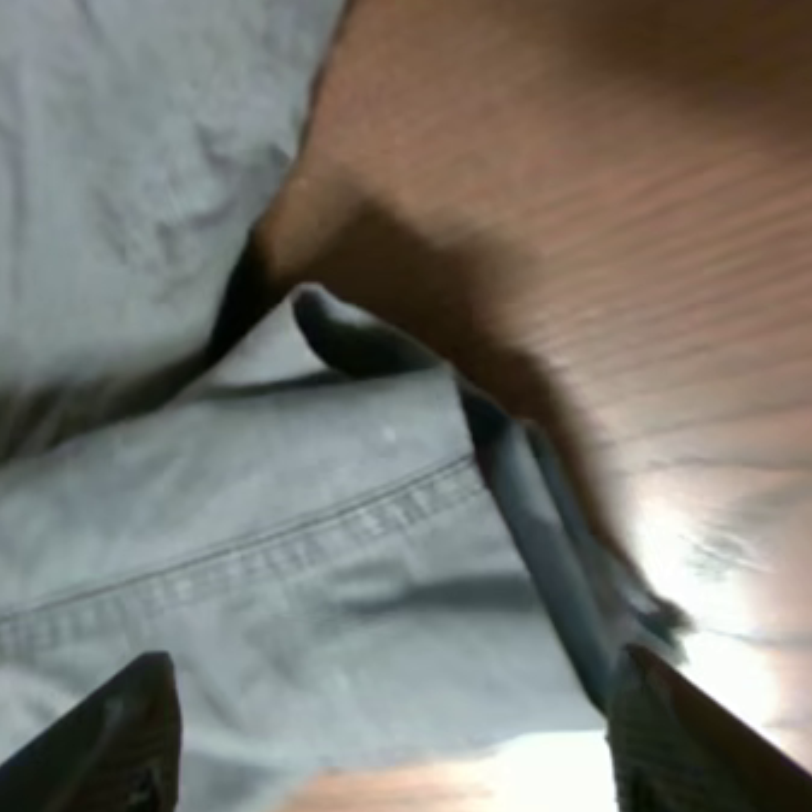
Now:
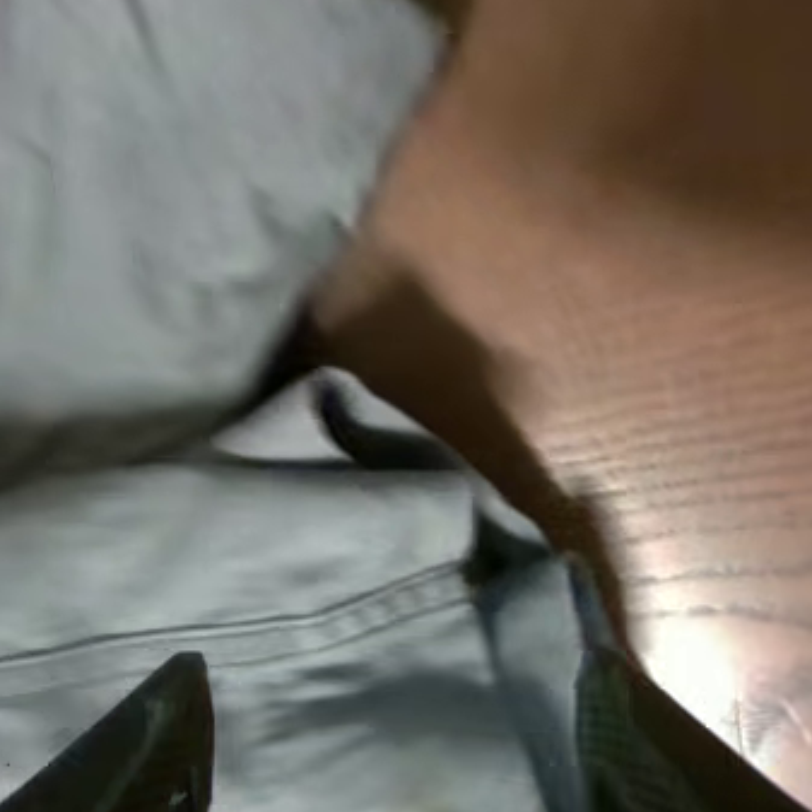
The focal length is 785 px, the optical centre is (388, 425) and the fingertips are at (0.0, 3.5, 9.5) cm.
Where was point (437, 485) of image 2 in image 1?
[422, 382]
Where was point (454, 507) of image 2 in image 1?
[443, 400]
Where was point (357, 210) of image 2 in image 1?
[295, 136]
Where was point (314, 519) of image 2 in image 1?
[316, 432]
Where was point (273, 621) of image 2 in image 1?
[302, 528]
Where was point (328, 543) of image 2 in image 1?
[334, 452]
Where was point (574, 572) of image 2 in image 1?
[534, 441]
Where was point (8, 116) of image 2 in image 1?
out of view
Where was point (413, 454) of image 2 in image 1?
[391, 354]
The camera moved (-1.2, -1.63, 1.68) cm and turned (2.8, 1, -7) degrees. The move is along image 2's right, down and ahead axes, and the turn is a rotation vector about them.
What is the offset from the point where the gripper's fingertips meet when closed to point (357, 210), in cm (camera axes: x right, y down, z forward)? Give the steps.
Match in image 1: (295, 136)
Lens distortion: small
Corrected for the turn = (295, 136) rotated by (-2.8, -1, 7) degrees = (316, 168)
Parallax in y = 168 - 210 = -42 px
Pixels from centre = 168 - 425 = -257 px
Depth = (focal length * move down - pixels from centre * move ahead) / parallax = (785 * (-1.63) - (-257) * 1.68) / (-42) = (-1279.55 - (-431.76)) / (-42) = -847.79 / (-42) = 20.2 cm
Right of the camera = (x - centre x) * depth / focal length = (357 - 388) * 20.2 / 785 = -0.8 cm
Down from the camera = (y - centre y) * depth / focal length = (210 - 425) * 20.2 / 785 = -5.5 cm
From the fingertips = (right, down, depth) - fingertips = (-0.8, -5.5, 20.2) - (0.0, 3.5, 9.5) = (-0.8, -9.0, 10.7) cm
Would the fingertips close on that exact spot? no
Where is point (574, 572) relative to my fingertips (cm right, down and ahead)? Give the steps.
Match in image 1: (534, 441)
Lens distortion: small
Corrected for the turn = (534, 441) rotated by (-2.8, -1, 7) degrees = (515, 496)
Parallax in y = 496 - 572 = -76 px
Pixels from centre = 496 - 425 = 71 px
Depth = (focal length * move down - pixels from centre * move ahead) / parallax = (785 * (-1.63) - 71 * 1.68) / (-76) = (-1279.55 - 119.28) / (-76) = -1398.83 / (-76) = 18.4 cm
Right of the camera = (x - centre x) * depth / focal length = (574 - 388) * 18.4 / 785 = 4.4 cm
Down from the camera = (y - centre y) * depth / focal length = (572 - 425) * 18.4 / 785 = 3.4 cm
From the fingertips = (right, down, depth) - fingertips = (4.4, 3.4, 18.4) - (0.0, 3.5, 9.5) = (4.4, -0.1, 8.9) cm
Would the fingertips close on that exact spot? no
